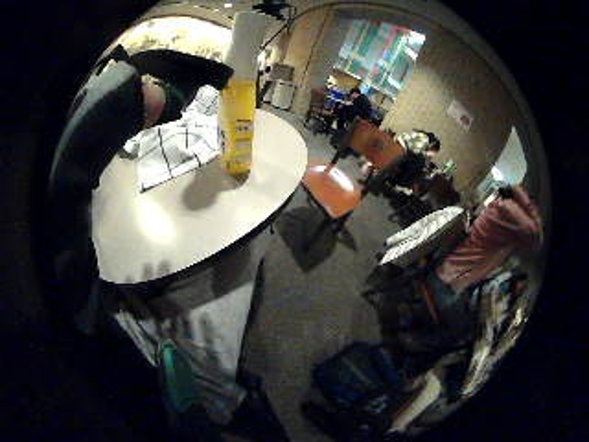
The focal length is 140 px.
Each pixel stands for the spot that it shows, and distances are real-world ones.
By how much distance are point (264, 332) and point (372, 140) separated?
51.81 inches

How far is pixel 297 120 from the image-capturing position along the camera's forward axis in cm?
260.6

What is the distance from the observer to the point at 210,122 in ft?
0.93

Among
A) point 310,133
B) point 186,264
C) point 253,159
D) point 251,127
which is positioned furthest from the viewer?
point 310,133

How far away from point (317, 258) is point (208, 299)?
2.969ft

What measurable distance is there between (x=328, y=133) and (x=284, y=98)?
1.46m

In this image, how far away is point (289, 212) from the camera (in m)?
1.20

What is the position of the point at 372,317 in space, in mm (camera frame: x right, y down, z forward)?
(569, 810, 822)

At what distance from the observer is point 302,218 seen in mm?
1203

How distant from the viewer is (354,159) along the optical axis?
2274mm

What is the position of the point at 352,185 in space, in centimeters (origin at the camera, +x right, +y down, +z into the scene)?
(35.8, -18.6, 88.5)

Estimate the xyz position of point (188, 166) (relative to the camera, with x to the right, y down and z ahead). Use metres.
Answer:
(-0.196, -0.082, 0.198)

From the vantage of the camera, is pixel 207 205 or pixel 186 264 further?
pixel 207 205

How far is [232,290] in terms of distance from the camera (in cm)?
22.3

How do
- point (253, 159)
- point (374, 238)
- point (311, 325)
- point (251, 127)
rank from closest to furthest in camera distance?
point (251, 127) → point (253, 159) → point (311, 325) → point (374, 238)

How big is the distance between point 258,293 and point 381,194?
205.6cm

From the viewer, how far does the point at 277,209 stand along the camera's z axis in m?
0.21

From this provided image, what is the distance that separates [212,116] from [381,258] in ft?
5.04

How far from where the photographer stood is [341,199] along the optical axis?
2.447 ft

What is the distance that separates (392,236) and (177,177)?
1341mm

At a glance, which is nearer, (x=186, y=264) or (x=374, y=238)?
(x=186, y=264)

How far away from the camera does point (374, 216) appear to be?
1535 mm

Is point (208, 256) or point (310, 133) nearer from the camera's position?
point (208, 256)
